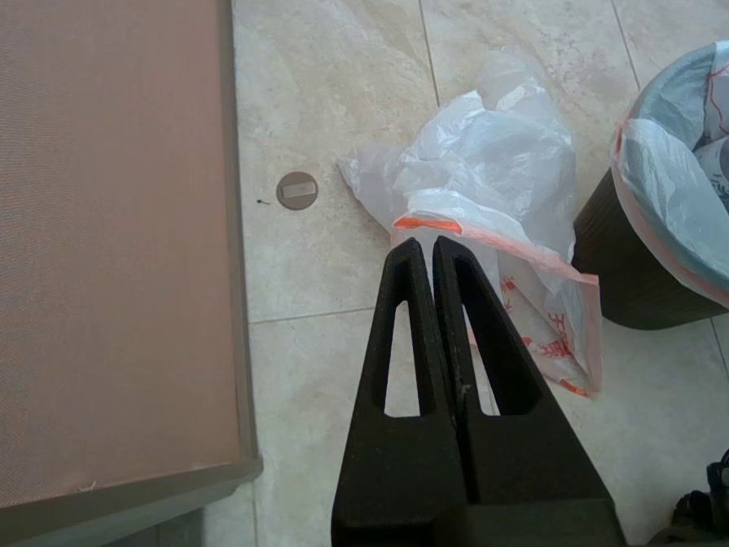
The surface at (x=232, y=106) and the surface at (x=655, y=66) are 63.6 centimetres apart.
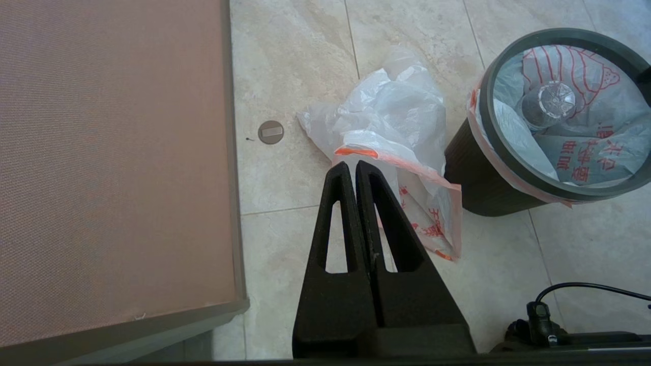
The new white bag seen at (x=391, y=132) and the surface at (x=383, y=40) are 45.5 centimetres apart.
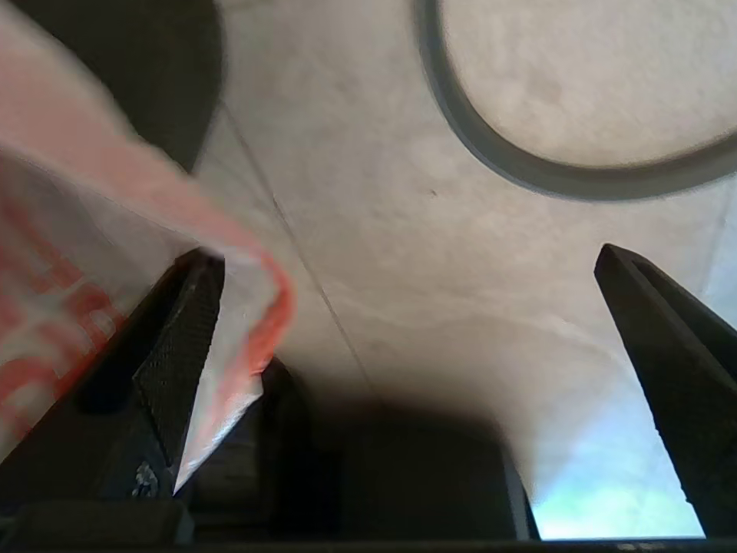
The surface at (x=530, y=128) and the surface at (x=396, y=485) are 33.2 centimetres apart.
